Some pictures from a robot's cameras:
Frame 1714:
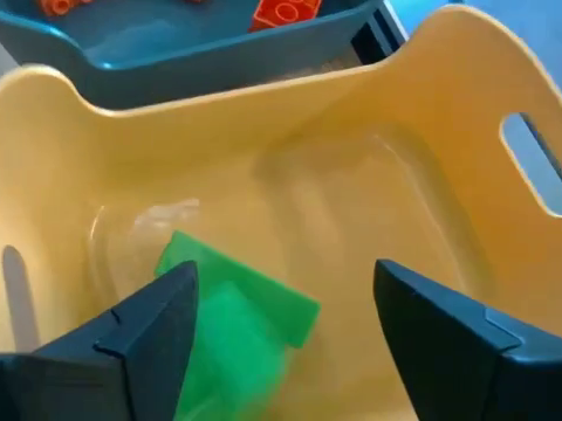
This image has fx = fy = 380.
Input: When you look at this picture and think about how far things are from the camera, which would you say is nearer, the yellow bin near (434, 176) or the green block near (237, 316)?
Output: Of the yellow bin near (434, 176) and the green block near (237, 316), nearest the camera position is the green block.
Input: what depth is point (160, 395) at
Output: Looking through the camera, point (160, 395) is about 7.4 cm away.
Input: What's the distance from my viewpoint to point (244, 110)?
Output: Seen from the camera, point (244, 110) lies at a depth of 16.2 cm.
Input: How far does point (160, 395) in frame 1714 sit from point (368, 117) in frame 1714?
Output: The Euclidean distance from point (368, 117) in frame 1714 to point (160, 395) in frame 1714 measures 17.1 cm.
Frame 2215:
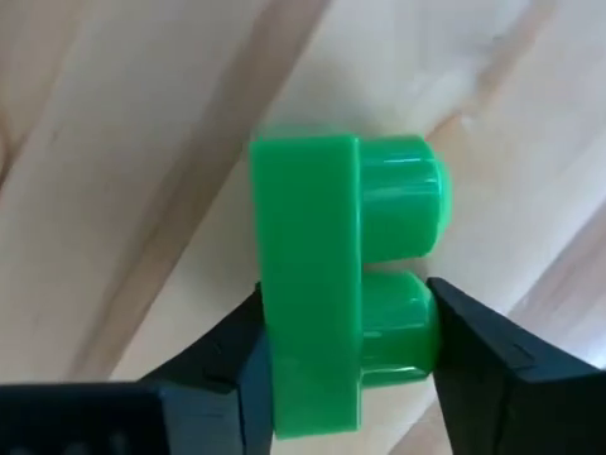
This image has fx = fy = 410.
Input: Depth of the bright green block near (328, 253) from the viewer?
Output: The image puts the bright green block near (328, 253) at a depth of 7.7 cm.
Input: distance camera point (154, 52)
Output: From the viewpoint of this photo, point (154, 52) is 9.2 cm away.
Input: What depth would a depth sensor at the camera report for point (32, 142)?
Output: The range from the camera to point (32, 142) is 9.7 cm.
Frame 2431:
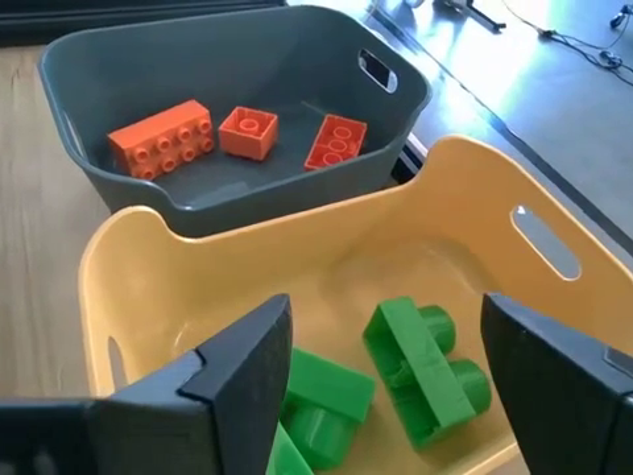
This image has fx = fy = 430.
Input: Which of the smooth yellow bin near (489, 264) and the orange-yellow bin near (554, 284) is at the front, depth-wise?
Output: Between the orange-yellow bin near (554, 284) and the smooth yellow bin near (489, 264), the nearer to the camera turns out to be the orange-yellow bin.
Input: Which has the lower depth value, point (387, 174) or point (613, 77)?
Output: The nearer to the camera, of point (387, 174) and point (613, 77), is point (387, 174).
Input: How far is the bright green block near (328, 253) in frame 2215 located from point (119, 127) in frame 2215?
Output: The straight-line distance between the bright green block near (328, 253) in frame 2215 and point (119, 127) in frame 2215 is 5.9 cm.
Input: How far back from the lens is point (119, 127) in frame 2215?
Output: The scene depth at point (119, 127) in frame 2215 is 9.7 cm.
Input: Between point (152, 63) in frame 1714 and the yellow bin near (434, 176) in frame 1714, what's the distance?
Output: distance from point (152, 63) in frame 1714 to the yellow bin near (434, 176) in frame 1714 is roughly 15.3 cm
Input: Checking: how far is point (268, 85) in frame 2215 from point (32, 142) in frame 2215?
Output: Point (268, 85) in frame 2215 and point (32, 142) in frame 2215 sit about 5.7 cm from each other.
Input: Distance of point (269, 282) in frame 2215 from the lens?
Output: The distance from the camera to point (269, 282) in frame 2215 is 7.8 cm.
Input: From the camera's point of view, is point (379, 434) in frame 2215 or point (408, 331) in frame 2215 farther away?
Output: Checking point (408, 331) in frame 2215 against point (379, 434) in frame 2215, the farther from the camera turns out to be point (379, 434) in frame 2215.
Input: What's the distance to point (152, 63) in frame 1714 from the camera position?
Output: Relative to the camera, point (152, 63) in frame 1714 sits at a depth of 14.7 cm.
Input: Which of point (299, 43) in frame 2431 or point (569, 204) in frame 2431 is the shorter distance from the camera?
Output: Of point (569, 204) in frame 2431 and point (299, 43) in frame 2431, the one nearer the lens is point (299, 43) in frame 2431.
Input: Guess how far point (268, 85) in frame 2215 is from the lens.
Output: In camera coordinates, point (268, 85) in frame 2215 has a depth of 9.6 cm.
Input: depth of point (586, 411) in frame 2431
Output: The estimated depth of point (586, 411) in frame 2431 from the camera is 6.1 cm.
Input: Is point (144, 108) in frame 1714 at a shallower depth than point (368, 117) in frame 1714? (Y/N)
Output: Y
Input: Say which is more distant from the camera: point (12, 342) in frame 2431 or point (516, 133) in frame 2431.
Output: When point (12, 342) in frame 2431 and point (516, 133) in frame 2431 are compared by camera distance, the farther is point (516, 133) in frame 2431.
